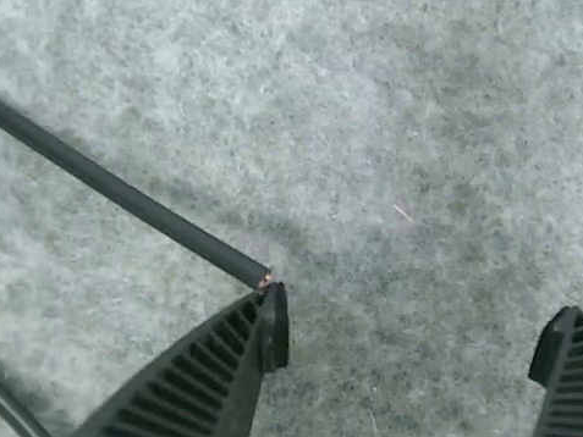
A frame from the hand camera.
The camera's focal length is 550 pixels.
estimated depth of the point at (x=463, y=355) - 15.4 cm.
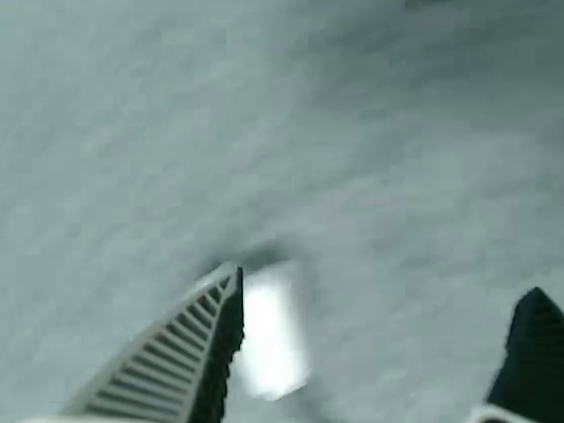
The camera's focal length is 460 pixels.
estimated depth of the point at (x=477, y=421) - 7.4 cm.
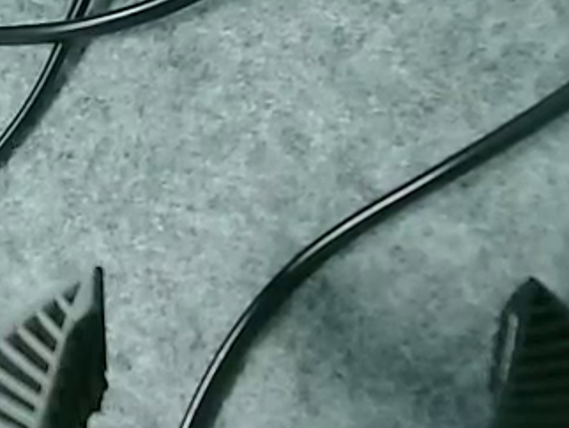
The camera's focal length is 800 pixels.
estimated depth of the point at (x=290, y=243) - 15.2 cm.
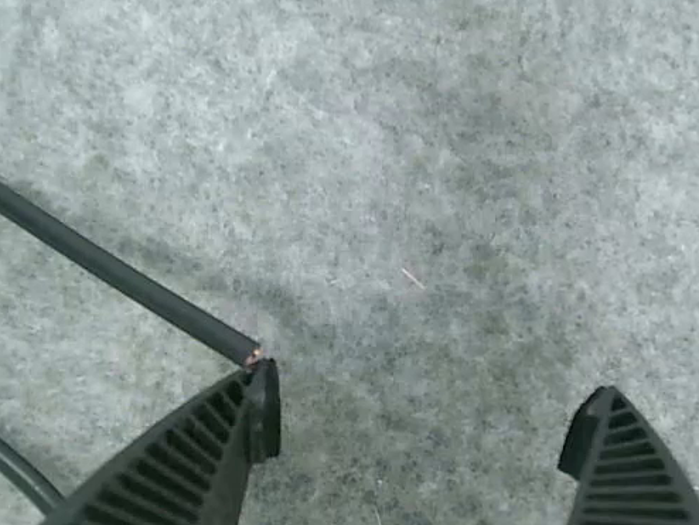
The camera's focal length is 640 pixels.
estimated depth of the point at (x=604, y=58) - 18.3 cm.
